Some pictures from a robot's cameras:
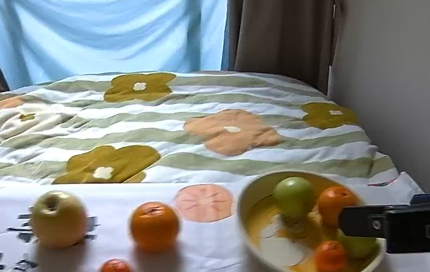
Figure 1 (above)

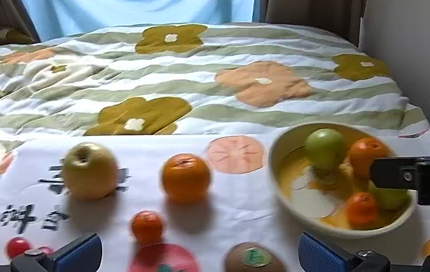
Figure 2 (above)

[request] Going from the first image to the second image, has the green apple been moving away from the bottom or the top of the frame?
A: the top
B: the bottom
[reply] B
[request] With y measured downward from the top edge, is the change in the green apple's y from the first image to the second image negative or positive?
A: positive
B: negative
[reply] B
